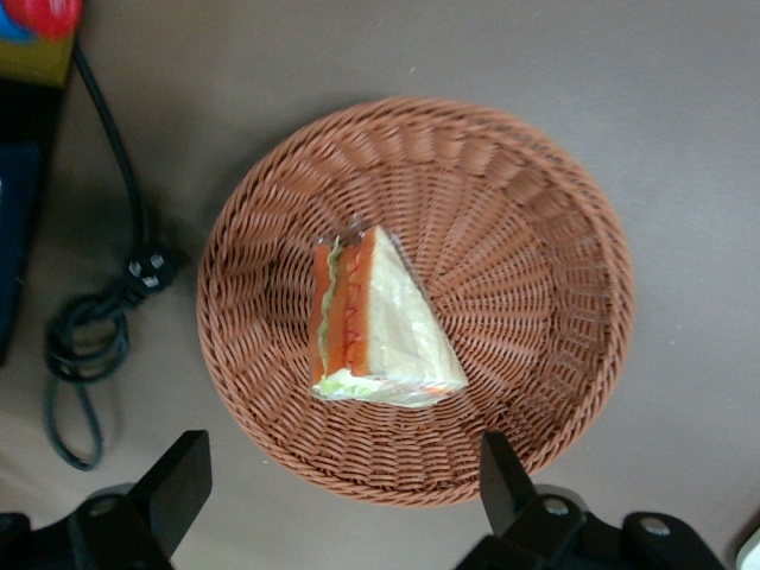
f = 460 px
Question: width of the round reddish-brown wicker basket @ (x=513, y=242)? Answer in a sentence.
Answer: It's about 287 millimeters across.

Question: If I drew a straight line from the sandwich @ (x=378, y=343) to the round reddish-brown wicker basket @ (x=513, y=242), how long would it be? Tell me briefly.
Answer: Approximately 145 millimeters.

